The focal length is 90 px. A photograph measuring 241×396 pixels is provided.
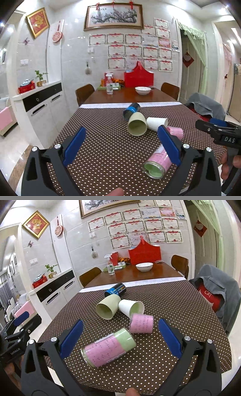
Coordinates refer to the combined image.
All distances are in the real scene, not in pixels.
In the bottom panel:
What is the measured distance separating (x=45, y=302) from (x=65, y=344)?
1304mm

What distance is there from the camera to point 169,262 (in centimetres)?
124.9

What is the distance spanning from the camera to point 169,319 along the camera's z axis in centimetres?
29.4

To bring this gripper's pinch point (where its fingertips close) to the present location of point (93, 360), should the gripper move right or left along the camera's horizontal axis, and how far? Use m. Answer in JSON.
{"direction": "left", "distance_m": 0.065}

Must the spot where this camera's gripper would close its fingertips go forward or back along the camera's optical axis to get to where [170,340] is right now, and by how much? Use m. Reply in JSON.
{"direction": "back", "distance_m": 0.053}

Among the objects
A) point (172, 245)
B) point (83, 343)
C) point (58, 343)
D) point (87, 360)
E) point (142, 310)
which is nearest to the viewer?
point (58, 343)

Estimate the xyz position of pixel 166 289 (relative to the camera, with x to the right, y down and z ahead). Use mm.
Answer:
(252, -21, 476)

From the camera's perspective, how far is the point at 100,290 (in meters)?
0.664

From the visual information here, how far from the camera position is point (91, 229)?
118.0 centimetres

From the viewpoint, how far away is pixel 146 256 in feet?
3.599

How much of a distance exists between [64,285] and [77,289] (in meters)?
0.320

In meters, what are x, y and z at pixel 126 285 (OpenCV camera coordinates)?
(0.039, -0.051, 0.627)

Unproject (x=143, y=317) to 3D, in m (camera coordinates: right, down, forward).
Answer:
(0.066, 0.072, 0.264)

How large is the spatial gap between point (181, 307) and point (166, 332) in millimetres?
311

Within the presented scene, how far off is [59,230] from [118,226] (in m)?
1.120

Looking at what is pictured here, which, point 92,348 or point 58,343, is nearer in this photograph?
point 58,343

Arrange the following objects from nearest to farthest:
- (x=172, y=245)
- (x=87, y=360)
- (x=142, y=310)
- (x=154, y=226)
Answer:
(x=87, y=360) < (x=142, y=310) < (x=154, y=226) < (x=172, y=245)

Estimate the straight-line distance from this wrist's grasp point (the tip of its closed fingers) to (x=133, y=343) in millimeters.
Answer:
122

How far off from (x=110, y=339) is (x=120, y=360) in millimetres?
75

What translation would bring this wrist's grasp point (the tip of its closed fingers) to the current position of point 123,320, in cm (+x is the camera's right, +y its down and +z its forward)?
(0.9, 6.9, 22.2)

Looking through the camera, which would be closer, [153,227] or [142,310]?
[142,310]

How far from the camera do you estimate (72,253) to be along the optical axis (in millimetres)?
1419

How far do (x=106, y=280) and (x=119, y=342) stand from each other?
68.7cm

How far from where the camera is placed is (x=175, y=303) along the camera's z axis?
1.171 feet

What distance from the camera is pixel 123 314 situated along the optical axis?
38.5cm

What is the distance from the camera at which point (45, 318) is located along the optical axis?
0.980 metres

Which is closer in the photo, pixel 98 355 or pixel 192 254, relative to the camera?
pixel 98 355
